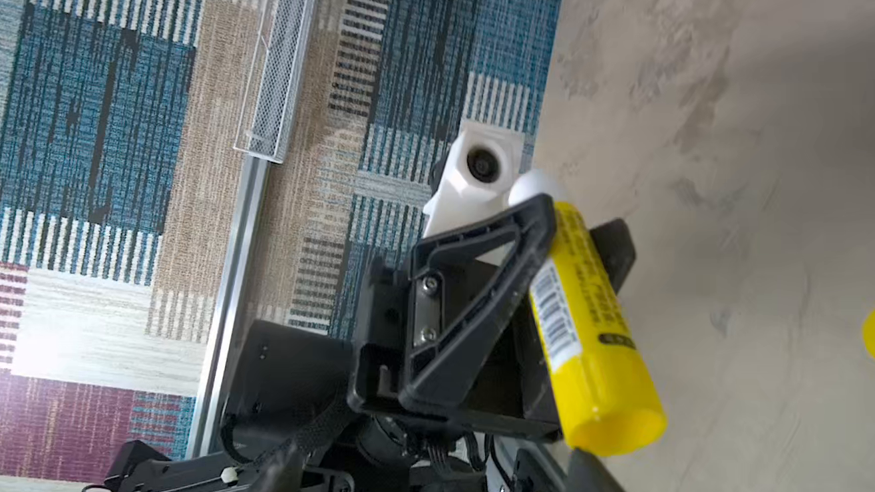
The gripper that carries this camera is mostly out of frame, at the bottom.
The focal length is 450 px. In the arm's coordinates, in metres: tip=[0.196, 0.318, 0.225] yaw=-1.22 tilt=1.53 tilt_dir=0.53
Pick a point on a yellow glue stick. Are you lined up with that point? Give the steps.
Yellow glue stick: at (602, 386)
Where the gripper would land if lowered straight down: right of the picture
Gap right in the picture ≈ 0.012 m, after correcting for the viewing angle (in raw pixels, the point is left of the landing spot)
Gap up in the picture ≈ 0.020 m
Picture right, in the arm's axes = (cos(yaw), sin(yaw)) = (cos(-1.22), sin(-1.22)) = (0.344, -0.939)
Picture up, in the arm's axes = (-sin(yaw), cos(yaw)) = (0.939, 0.344)
Move = gap right × picture right + gap up × picture up = 0.012 × (0.344, -0.939) + 0.020 × (0.939, 0.344) = (0.023, -0.004) m
Target = tip + move = (0.196, 0.318) + (0.023, -0.004) = (0.219, 0.314) m
Length of the move = √(0.023² + (-0.004)²) = 0.023 m
Lined up (within 0.02 m)? 0.023 ≥ 0.02, so no
